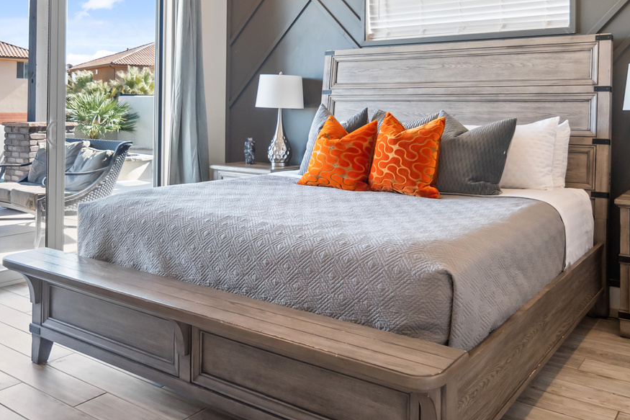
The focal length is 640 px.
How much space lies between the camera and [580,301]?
3.17m

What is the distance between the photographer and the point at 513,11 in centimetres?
386

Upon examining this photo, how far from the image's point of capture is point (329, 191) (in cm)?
321

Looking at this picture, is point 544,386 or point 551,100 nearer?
point 544,386

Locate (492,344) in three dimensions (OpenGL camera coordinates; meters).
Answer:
(0.55, -0.40, -2.03)

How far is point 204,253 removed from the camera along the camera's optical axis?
2469mm

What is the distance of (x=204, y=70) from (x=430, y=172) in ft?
8.66

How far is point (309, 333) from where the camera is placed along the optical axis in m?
1.99

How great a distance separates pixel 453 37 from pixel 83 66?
257 centimetres

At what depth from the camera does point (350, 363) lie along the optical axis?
5.97ft

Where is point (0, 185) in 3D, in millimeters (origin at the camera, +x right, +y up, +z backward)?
(-2046, 187, -4219)

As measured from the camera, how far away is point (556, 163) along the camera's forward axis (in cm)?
345

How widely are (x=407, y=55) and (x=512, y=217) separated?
6.37 feet

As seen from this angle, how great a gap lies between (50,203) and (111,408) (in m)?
2.21

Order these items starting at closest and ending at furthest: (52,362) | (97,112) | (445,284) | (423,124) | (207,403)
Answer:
(445,284), (207,403), (52,362), (423,124), (97,112)

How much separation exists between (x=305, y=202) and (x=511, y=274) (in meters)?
0.98

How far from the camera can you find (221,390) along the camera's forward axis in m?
2.29

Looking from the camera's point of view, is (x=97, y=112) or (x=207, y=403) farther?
(x=97, y=112)

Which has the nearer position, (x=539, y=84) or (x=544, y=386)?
(x=544, y=386)

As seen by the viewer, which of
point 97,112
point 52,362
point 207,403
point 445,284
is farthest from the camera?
point 97,112

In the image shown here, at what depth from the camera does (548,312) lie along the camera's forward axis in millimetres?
2619

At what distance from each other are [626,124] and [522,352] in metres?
1.83

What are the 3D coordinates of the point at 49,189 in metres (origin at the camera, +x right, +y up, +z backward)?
(-1.78, 0.17, -4.35)
